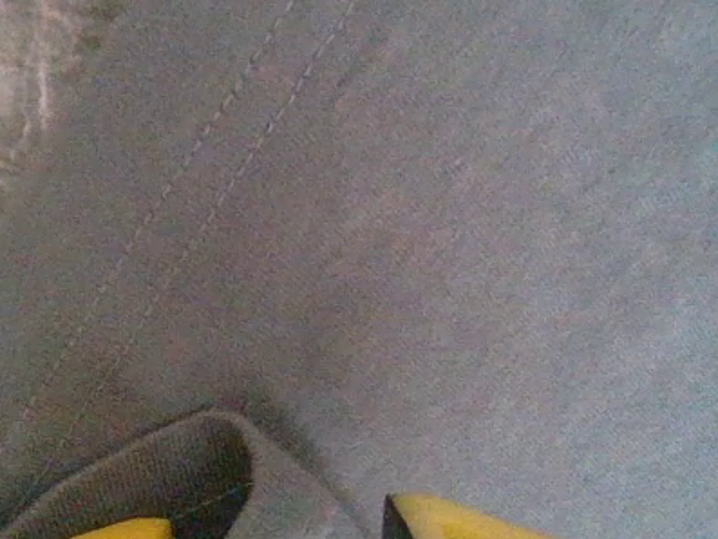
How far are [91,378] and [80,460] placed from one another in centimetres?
1.3

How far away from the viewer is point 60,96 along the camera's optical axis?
0.258ft

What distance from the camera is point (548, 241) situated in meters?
0.106

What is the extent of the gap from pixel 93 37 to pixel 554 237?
6.8cm

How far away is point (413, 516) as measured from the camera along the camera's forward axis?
0.268 feet

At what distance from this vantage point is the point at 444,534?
0.078m

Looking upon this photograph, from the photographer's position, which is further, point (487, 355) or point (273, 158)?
point (487, 355)

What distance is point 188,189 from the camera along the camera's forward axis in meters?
0.087

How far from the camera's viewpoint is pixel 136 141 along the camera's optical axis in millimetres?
83

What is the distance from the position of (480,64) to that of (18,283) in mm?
65

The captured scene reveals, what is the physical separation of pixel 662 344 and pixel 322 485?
5.9 centimetres

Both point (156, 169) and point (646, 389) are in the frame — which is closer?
point (156, 169)

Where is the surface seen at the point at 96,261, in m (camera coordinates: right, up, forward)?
(-0.033, 0.001, 0.087)

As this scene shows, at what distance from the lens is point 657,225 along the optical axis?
111 mm

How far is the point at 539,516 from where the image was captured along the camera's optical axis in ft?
0.412

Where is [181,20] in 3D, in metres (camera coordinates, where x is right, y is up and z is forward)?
(-0.020, 0.029, 0.080)

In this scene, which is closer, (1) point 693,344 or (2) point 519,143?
(2) point 519,143

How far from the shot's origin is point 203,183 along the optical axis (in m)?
0.088

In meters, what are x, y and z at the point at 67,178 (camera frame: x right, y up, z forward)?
(-0.035, 0.011, 0.082)
